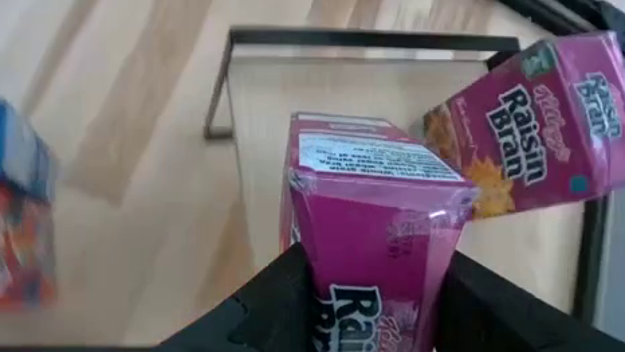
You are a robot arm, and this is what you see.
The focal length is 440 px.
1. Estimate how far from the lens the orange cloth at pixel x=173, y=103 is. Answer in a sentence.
I can't see the orange cloth here.
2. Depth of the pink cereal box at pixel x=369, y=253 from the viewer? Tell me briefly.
Roughly 8.6cm from the viewpoint.
